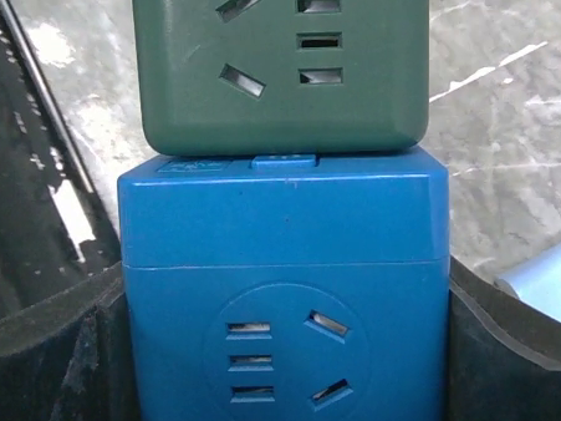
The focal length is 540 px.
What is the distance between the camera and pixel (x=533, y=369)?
6.0 cm
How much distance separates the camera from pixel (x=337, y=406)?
9.9 cm
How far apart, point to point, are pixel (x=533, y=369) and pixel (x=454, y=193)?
19.1 cm
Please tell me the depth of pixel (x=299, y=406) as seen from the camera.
10.0 cm
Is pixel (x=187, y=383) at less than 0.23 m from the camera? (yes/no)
yes
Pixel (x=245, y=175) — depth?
9.4 cm
